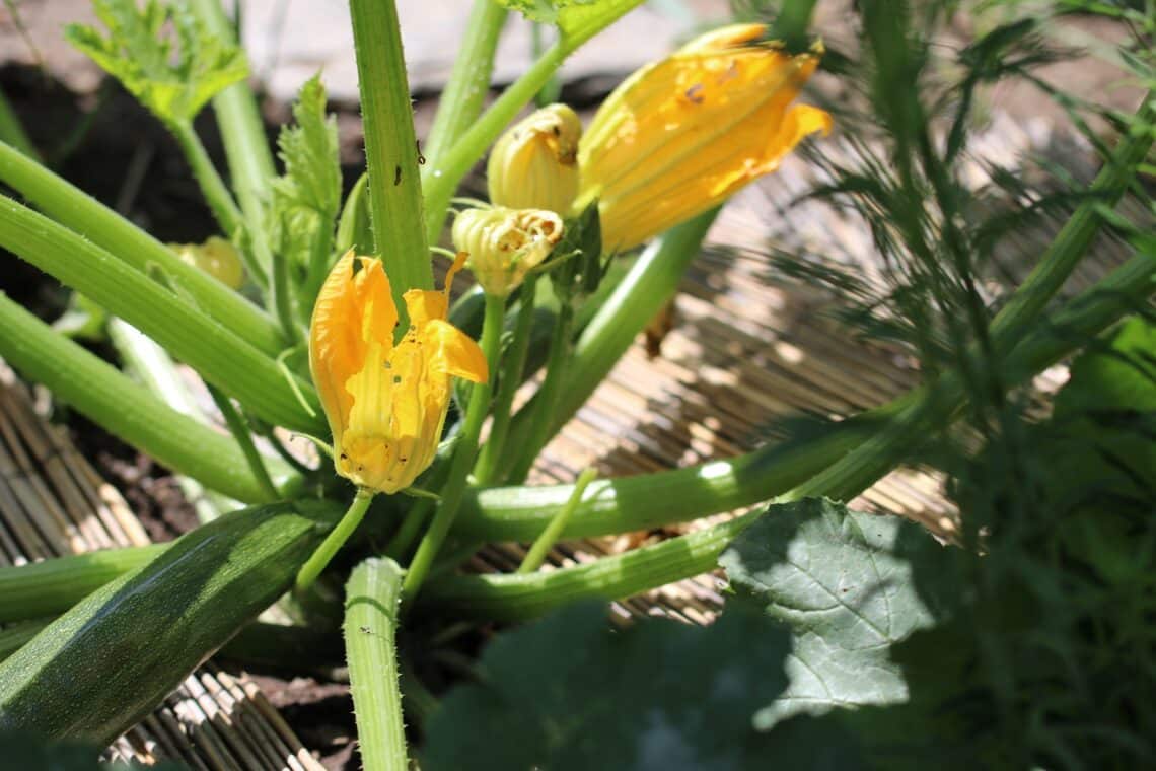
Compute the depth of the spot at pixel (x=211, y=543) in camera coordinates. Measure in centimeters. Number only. 95.7
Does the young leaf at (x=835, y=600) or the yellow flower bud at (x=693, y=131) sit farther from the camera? yellow flower bud
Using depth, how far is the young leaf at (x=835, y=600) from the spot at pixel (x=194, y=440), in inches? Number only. 13.6
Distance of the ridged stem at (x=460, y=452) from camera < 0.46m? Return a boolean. False
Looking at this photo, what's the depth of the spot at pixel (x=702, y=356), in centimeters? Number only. 127.0
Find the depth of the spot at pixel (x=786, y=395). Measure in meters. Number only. 1.232
